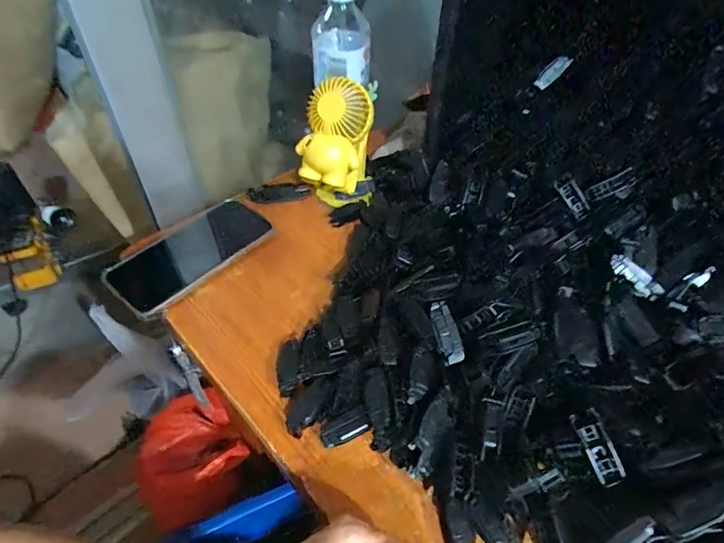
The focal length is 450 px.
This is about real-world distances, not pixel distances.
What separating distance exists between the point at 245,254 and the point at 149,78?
405mm

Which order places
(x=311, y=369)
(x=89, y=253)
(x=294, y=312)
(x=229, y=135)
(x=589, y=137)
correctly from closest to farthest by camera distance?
(x=311, y=369), (x=294, y=312), (x=589, y=137), (x=229, y=135), (x=89, y=253)

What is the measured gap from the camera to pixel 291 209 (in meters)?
0.544

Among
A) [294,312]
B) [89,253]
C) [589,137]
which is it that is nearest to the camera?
[294,312]

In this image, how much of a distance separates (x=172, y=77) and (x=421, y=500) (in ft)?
2.197

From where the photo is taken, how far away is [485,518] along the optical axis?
29.6 centimetres

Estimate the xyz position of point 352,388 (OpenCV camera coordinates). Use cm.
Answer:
(-0.8, 9.3, 35.9)

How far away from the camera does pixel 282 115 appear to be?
87.7 cm

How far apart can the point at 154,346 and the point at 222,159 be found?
417 millimetres

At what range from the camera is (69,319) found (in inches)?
45.21

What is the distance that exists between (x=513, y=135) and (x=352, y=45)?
8.07 inches

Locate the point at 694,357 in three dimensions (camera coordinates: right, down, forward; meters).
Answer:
(0.237, 0.061, 0.321)

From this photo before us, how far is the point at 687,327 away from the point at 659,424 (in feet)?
0.296

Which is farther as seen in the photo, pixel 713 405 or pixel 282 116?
pixel 282 116

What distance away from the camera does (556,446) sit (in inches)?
12.07

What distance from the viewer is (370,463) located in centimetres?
34.0

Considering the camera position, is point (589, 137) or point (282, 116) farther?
point (282, 116)

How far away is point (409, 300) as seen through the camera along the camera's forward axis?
0.375 meters

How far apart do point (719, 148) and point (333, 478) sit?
477 mm

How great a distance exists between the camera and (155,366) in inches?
37.84

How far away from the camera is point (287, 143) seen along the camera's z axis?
37.28 inches

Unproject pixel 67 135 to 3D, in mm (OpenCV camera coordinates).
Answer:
(-372, -171, 569)

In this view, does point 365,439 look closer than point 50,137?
Yes
